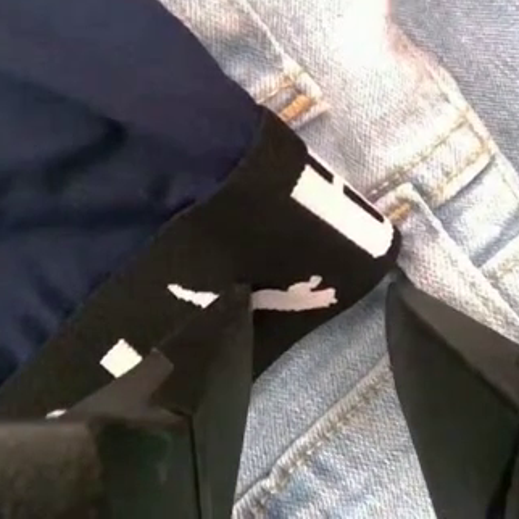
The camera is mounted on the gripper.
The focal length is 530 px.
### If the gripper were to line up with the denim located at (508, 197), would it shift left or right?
right

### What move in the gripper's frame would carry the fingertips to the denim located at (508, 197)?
4.4 centimetres right, 2.1 centimetres up and 1.7 centimetres forward

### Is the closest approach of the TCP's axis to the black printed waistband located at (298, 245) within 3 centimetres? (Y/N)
Y

